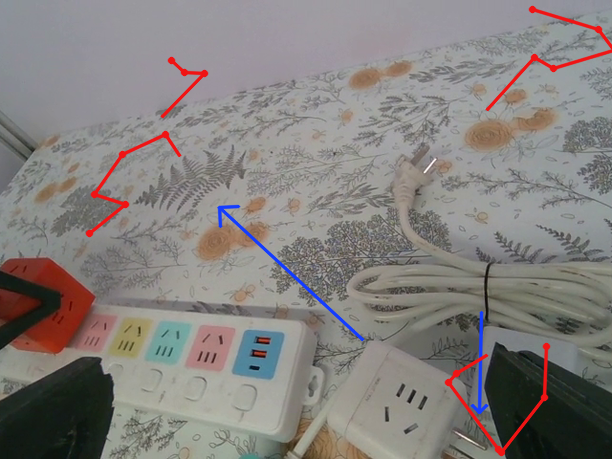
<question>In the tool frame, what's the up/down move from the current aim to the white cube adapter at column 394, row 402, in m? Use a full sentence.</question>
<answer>In the gripper frame, the vertical correction needed to align with the white cube adapter at column 394, row 402 is 0.101 m down.</answer>
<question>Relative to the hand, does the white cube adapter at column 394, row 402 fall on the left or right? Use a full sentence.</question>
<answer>For alignment with the white cube adapter at column 394, row 402, the direction of travel is right.</answer>
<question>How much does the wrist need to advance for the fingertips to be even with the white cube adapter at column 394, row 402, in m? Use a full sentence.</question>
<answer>Ignoring sideways offset, the white cube adapter at column 394, row 402 is ahead of the fingertips along the gripper's pointing direction by 0.086 m.</answer>
